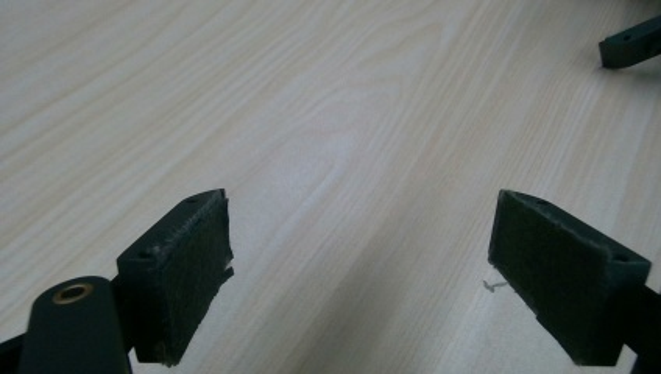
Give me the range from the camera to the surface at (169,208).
Roughly 15.2 centimeters from the viewpoint.

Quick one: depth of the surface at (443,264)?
Roughly 14.7 centimeters from the viewpoint.

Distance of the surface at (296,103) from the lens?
Looks like 18.3 centimeters.

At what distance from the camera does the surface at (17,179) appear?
Around 15.6 centimeters.

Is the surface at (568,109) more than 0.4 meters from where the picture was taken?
no

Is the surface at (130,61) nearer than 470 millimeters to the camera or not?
yes

